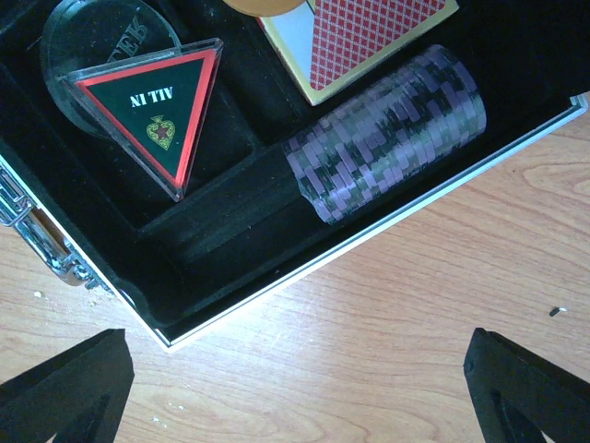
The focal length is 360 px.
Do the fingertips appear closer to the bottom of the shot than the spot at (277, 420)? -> No
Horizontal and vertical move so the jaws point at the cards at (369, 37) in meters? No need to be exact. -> 0.03 m right; 0.08 m up
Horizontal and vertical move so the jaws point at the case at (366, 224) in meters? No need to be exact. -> 0.03 m right; 0.00 m up
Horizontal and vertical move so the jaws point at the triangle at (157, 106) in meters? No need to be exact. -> 0.06 m left; 0.05 m up
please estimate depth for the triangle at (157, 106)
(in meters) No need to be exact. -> 0.15 m
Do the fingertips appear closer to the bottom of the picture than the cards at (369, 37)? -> Yes
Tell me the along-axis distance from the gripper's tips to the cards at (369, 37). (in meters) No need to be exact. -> 0.08 m
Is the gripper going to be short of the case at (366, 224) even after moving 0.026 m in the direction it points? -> Yes
